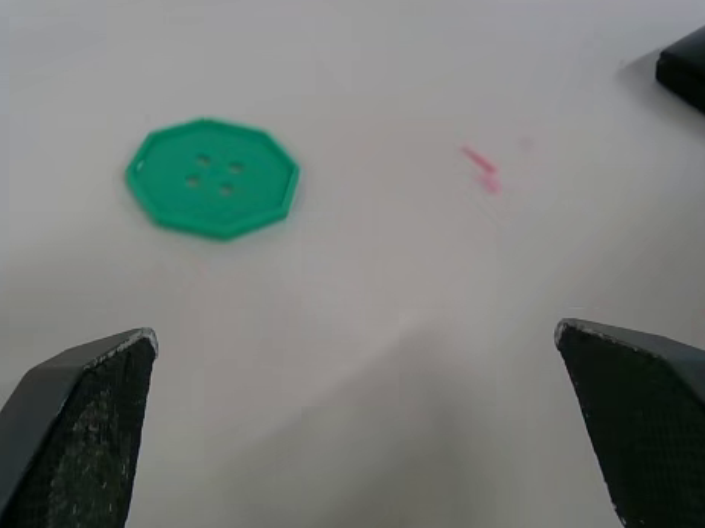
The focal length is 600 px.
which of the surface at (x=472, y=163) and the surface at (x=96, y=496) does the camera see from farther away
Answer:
surface at (x=472, y=163)
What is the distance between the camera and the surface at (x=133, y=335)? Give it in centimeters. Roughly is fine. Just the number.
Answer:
9
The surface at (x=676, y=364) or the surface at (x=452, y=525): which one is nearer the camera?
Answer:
surface at (x=676, y=364)
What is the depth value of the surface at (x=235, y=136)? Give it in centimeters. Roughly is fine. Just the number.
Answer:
19
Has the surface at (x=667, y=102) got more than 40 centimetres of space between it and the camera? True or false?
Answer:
false
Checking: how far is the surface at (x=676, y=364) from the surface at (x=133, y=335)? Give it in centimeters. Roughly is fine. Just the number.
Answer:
8
